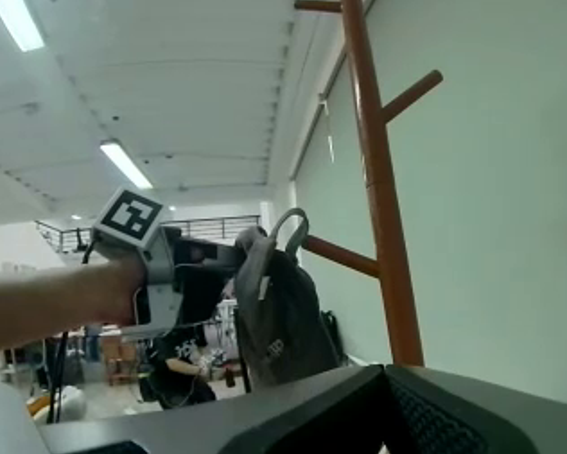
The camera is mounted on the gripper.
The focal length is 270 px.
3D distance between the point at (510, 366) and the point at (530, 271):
33 cm
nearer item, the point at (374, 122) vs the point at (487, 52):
The point at (374, 122)
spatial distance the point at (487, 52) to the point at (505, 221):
51 cm
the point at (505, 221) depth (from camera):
56 cm
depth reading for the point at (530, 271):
49 cm
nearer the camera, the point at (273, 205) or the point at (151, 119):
The point at (151, 119)
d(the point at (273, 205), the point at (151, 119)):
204 cm
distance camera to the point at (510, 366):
56 cm
